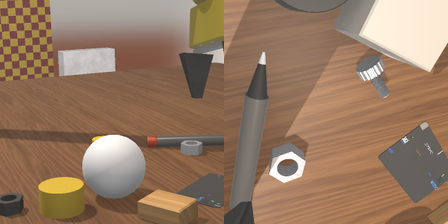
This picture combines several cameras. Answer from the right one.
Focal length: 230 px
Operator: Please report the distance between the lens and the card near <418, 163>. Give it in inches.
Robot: 9.1 inches
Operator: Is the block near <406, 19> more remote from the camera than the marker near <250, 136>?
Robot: no
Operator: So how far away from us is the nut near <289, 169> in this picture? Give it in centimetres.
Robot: 18.7 centimetres
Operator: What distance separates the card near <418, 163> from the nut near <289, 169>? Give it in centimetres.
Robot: 12.7 centimetres
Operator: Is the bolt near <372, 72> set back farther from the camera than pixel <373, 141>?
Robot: no
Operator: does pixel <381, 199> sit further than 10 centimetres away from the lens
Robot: yes
